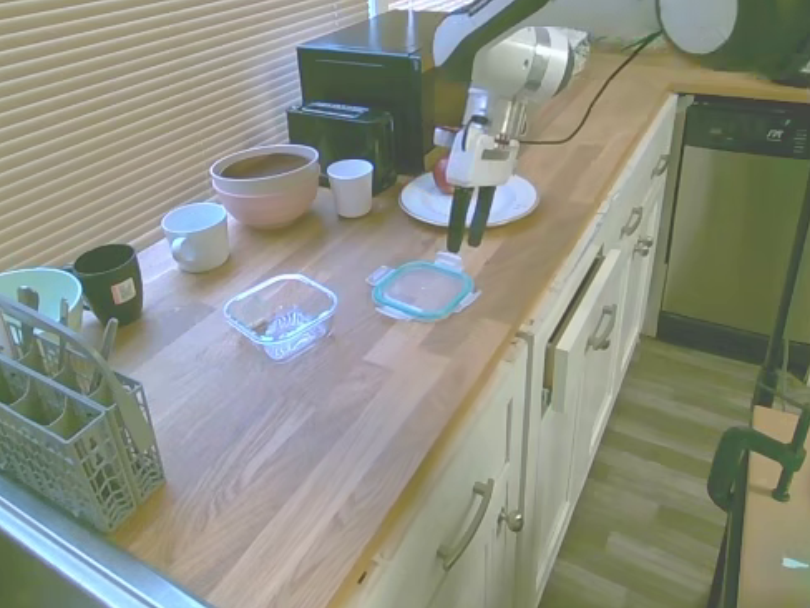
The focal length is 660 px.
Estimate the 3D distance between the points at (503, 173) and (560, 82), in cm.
21.3
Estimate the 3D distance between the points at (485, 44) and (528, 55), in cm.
8.4
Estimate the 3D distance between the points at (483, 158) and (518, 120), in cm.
7.5
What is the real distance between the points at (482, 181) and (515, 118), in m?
0.098
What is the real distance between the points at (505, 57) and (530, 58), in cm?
3.2
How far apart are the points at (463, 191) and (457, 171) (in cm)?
4.5
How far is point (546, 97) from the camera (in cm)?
83.3
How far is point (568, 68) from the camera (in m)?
0.811
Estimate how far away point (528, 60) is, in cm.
79.8
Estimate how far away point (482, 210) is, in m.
1.004
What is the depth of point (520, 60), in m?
0.796
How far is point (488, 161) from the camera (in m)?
0.926
